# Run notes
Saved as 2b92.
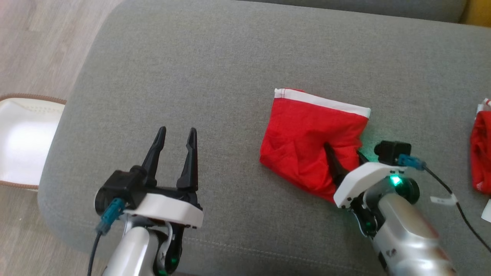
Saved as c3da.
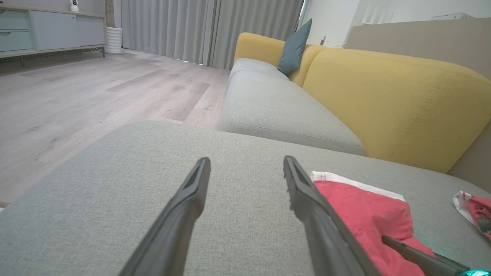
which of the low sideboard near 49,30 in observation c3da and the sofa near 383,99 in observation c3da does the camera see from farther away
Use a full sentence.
Of the low sideboard near 49,30 in observation c3da and the sofa near 383,99 in observation c3da, the camera is farther from the low sideboard.
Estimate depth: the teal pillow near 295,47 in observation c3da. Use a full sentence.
The camera sees the teal pillow near 295,47 in observation c3da at a depth of 173 cm.
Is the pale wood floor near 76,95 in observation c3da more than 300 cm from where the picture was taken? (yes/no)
No.
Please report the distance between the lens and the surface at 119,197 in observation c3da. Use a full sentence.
The camera is separated from the surface at 119,197 in observation c3da by 24 cm.
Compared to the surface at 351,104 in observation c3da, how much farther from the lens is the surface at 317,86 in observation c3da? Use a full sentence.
Depth-wise, the surface at 317,86 in observation c3da exceeds the surface at 351,104 in observation c3da by 41 cm.
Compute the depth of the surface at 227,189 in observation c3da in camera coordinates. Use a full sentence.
Looking through the camera, the surface at 227,189 in observation c3da is about 28 cm away.
